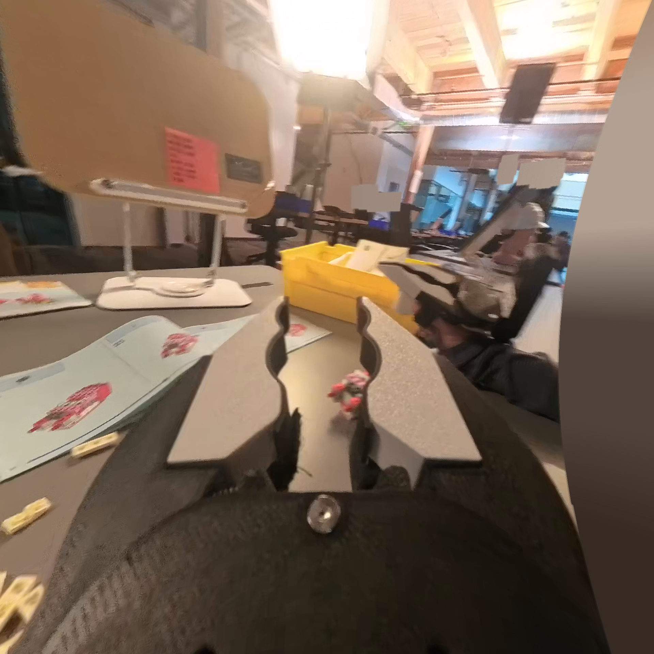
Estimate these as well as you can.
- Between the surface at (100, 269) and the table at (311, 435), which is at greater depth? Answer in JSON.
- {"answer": "surface at (100, 269)"}
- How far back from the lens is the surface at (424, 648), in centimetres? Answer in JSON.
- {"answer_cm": 3.7}
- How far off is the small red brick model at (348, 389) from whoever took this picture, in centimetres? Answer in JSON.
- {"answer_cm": 26.3}
